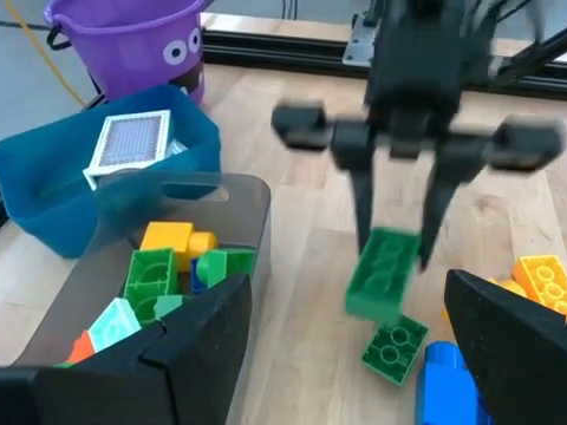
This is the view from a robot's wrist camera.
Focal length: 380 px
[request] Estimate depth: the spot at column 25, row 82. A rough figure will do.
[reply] around 2445 mm
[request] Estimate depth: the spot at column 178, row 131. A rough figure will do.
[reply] around 433 mm
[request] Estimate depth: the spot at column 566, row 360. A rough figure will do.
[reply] around 58 mm
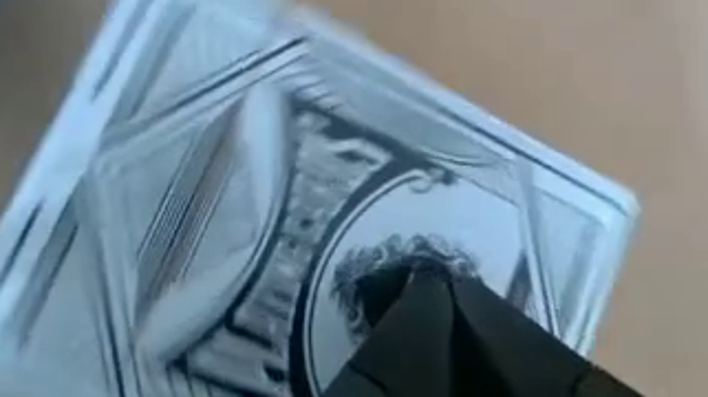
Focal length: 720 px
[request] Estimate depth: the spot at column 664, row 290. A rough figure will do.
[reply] around 137 mm
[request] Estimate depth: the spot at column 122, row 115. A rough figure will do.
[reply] around 103 mm
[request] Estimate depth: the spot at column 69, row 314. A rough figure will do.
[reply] around 101 mm
